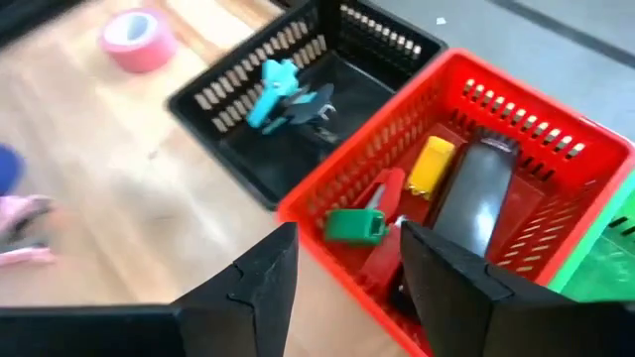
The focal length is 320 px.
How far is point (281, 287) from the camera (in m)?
0.08
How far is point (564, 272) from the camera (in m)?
0.14
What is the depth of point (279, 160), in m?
0.24
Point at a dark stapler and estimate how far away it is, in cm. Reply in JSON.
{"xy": [479, 198], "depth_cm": 16.0}
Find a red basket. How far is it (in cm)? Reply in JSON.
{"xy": [556, 139], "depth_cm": 18.2}
